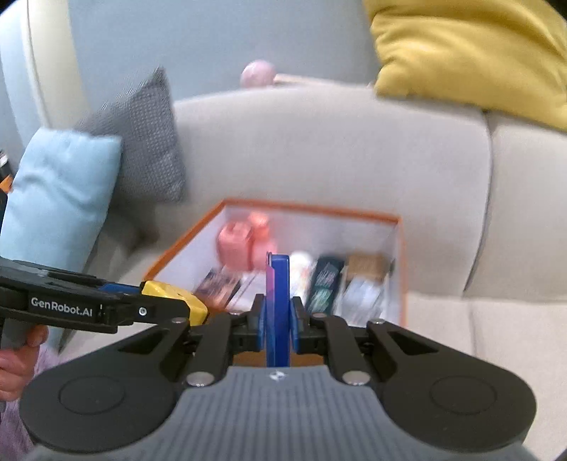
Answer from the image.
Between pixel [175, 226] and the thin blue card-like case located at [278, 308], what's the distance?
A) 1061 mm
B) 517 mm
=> B
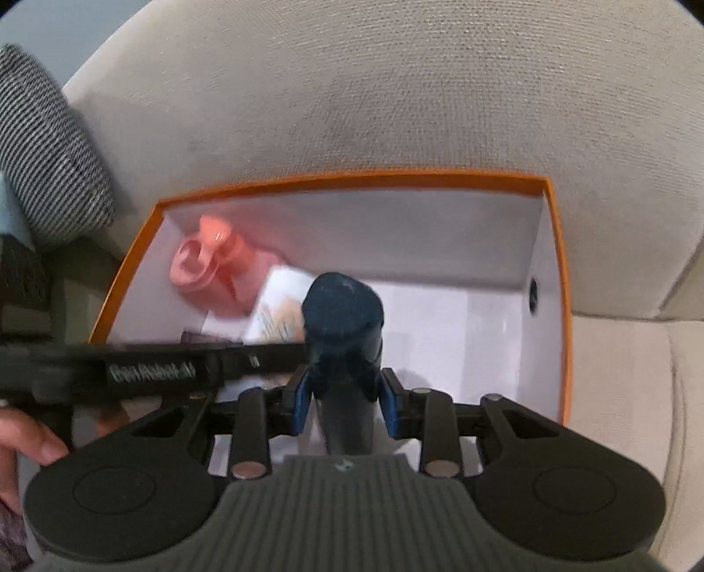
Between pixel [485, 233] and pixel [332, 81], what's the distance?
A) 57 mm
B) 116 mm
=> B
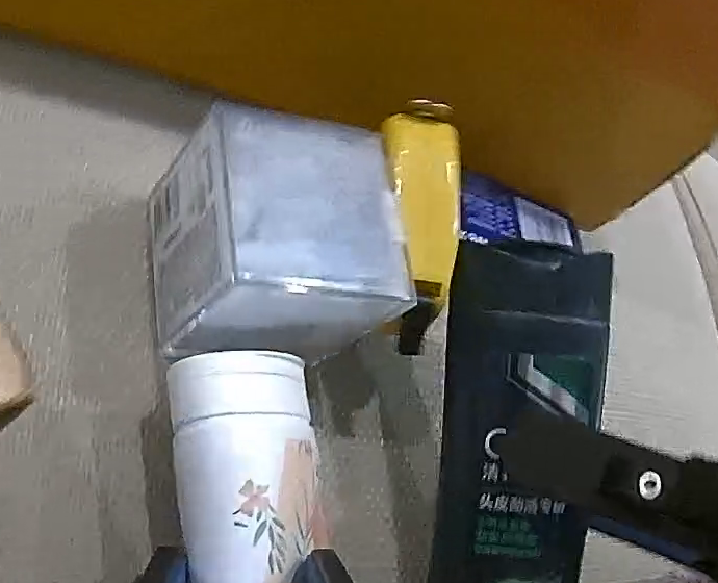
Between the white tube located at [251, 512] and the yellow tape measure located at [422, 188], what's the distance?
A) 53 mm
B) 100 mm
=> B
